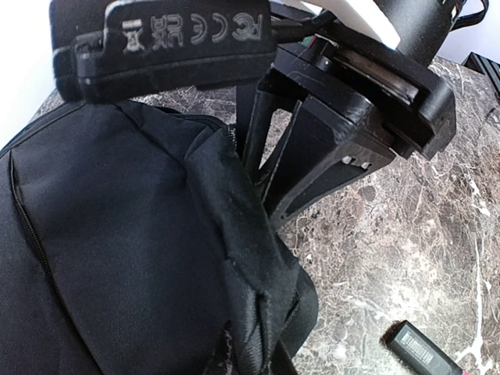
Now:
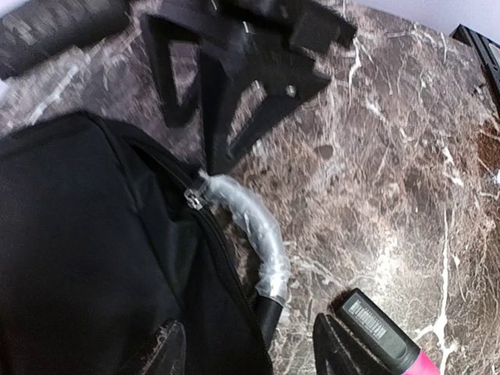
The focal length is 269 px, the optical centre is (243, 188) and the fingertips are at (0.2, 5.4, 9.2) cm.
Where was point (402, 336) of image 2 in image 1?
[447, 359]
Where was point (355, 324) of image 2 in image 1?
[406, 353]
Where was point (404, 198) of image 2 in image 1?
[440, 232]
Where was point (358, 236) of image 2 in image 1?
[403, 272]
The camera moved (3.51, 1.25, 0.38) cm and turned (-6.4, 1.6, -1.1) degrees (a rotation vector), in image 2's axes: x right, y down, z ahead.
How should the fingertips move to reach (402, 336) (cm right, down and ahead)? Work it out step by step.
In image 1: (447, 359)
Lens distortion: too large to triangulate
Depth by eye ≈ 14.4 cm
Right of the camera ≈ 11.1 cm
Down from the camera ≈ 10.3 cm
Offset = (right, down, depth) − fingertips = (11.1, 10.3, 14.4) − (0.2, 5.4, 9.2) = (10.9, 4.9, 5.2) cm
Between the fingers? no
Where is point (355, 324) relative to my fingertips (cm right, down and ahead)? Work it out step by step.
In image 1: (406, 353)
Lens distortion: too large to triangulate
Depth by eye ≈ 15.3 cm
Right of the camera ≈ 7.5 cm
Down from the camera ≈ 9.1 cm
Offset = (right, down, depth) − fingertips = (7.5, 9.1, 15.3) − (0.2, 5.4, 9.2) = (7.3, 3.7, 6.1) cm
Between the fingers? no
